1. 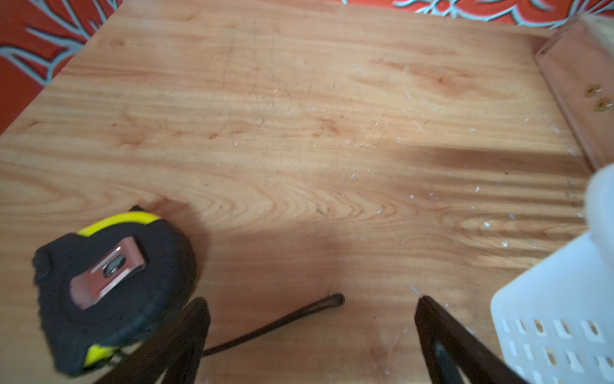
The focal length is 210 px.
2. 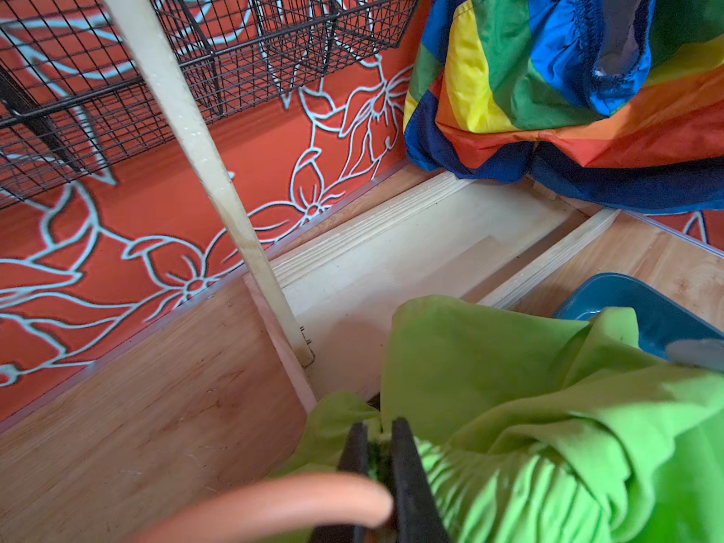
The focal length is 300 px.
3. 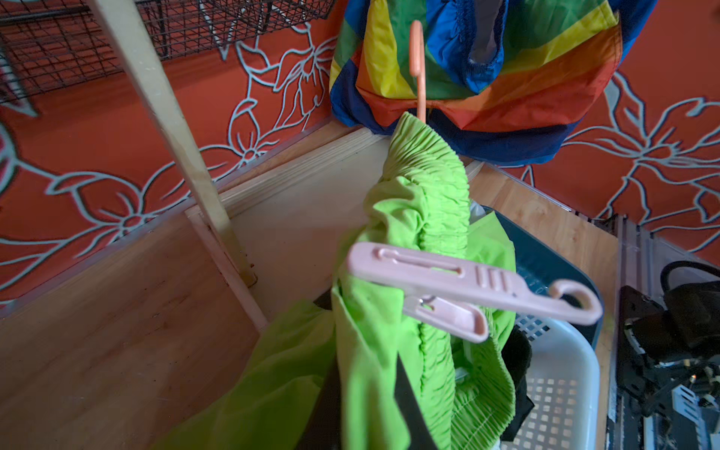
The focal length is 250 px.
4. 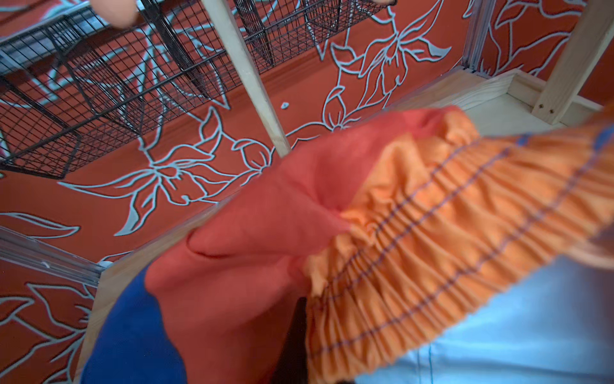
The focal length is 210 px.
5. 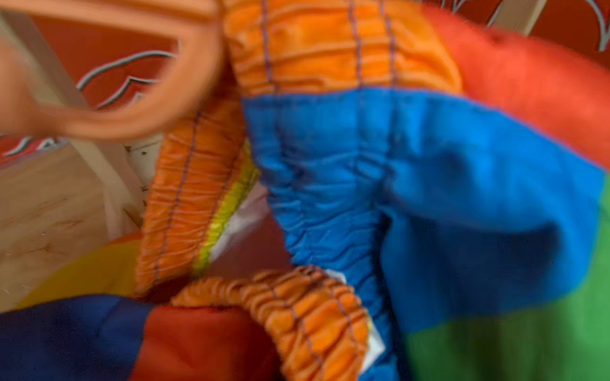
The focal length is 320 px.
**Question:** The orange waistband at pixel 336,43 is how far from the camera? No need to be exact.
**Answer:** 0.06 m

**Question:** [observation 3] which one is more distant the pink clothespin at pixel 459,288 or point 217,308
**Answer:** point 217,308

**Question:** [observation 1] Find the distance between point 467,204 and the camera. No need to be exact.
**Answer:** 0.18 m

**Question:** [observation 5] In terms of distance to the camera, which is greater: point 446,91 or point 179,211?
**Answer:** point 179,211

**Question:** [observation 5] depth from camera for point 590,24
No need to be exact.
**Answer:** 0.47 m

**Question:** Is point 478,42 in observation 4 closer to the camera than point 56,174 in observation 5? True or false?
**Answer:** false

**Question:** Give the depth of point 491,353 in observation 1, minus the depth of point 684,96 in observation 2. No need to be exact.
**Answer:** -0.24 m

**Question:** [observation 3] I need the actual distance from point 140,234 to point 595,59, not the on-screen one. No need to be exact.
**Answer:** 0.73 m

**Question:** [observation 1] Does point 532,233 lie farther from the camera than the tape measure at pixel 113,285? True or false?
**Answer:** true

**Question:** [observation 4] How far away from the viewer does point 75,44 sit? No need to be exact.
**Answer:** 0.30 m

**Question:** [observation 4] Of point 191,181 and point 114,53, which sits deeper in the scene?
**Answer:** point 191,181

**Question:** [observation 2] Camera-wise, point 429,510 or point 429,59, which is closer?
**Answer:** point 429,510

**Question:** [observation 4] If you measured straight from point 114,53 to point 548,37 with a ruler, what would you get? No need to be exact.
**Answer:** 0.87 m

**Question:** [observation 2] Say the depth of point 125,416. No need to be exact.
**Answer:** 0.39 m

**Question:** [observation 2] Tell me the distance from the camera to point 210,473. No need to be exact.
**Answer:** 0.34 m

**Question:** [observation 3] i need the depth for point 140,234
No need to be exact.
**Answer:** 0.42 m

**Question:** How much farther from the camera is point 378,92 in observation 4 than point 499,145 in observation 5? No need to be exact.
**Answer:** 0.54 m

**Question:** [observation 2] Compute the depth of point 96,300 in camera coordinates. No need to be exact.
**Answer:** 0.41 m

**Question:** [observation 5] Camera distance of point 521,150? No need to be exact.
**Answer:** 0.06 m

